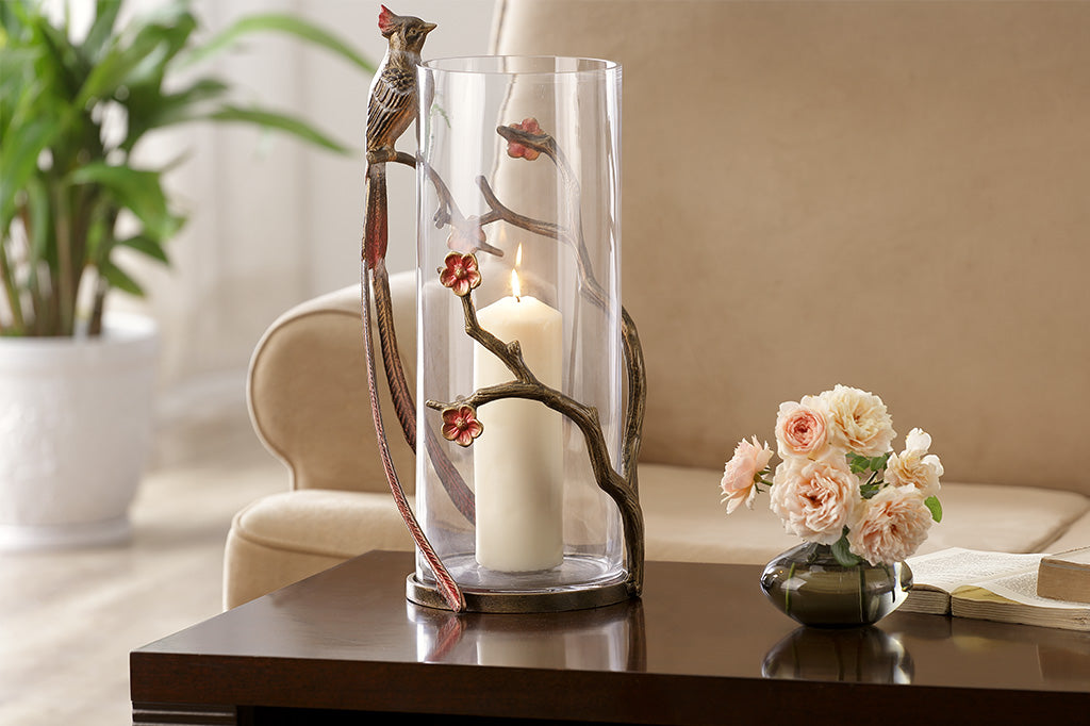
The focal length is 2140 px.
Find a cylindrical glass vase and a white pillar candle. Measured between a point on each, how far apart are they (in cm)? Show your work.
Cylindrical glass vase: pixel (535, 297), depth: about 169.3 cm
White pillar candle: pixel (518, 444), depth: about 168.5 cm
Difference across the image: about 11.7 cm
Depth difference = 169.3 - 168.5 = 0.8 cm
Straight-line distance = sqrt(difference across the image^2 + depth difference^2) = sqrt(11.7^2 + 0.8^2) = 11.7 cm
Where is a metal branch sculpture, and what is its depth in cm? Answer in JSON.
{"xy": [469, 242], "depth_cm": 168.9}
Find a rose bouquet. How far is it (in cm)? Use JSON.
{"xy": [843, 479], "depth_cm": 159.6}
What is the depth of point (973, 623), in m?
1.665
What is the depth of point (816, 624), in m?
1.630
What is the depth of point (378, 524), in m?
2.276
